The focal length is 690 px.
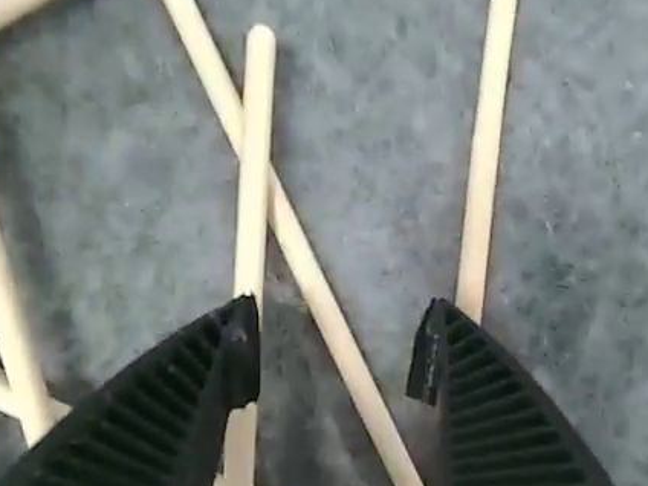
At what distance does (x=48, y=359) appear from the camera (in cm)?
14.3

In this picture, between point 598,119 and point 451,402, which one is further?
point 598,119

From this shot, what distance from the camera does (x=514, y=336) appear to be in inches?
6.49

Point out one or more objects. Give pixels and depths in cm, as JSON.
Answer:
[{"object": "crossing chopstick", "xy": [314, 286], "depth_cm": 15.2}]

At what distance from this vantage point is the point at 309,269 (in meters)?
0.151

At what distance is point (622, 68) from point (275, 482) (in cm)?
12.6

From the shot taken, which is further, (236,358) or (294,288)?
(294,288)

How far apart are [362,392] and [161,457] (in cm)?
6.9

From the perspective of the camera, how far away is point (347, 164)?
156 millimetres

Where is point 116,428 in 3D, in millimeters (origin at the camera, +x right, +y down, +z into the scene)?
(-28, 25, 95)

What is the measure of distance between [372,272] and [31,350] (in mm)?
73

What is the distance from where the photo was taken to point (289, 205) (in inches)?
5.98

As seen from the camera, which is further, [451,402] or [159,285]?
[159,285]

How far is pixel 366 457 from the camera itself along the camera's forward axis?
0.517 feet

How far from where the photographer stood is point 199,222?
149 millimetres

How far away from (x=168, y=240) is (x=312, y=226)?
1.24 inches

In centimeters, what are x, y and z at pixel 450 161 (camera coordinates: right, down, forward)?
(2.9, -1.9, 16.1)

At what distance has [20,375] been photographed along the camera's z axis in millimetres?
136
